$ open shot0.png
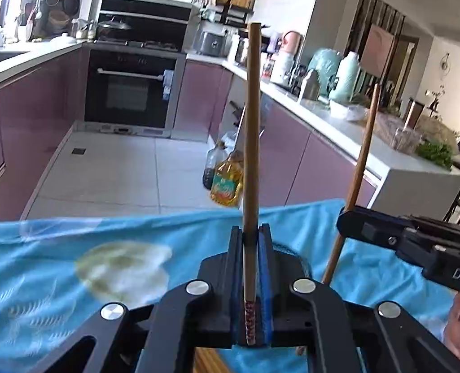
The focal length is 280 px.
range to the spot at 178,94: 2287 millimetres.
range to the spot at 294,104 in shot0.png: 1164 millimetres.
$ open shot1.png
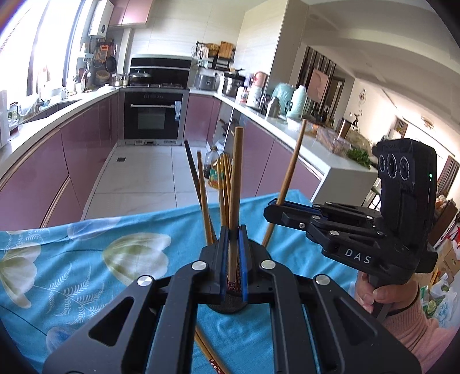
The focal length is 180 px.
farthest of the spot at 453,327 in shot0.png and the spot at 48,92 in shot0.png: The spot at 48,92 in shot0.png.
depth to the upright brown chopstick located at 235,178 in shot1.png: 117 millimetres.
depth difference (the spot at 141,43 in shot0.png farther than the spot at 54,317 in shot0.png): 1795 millimetres.
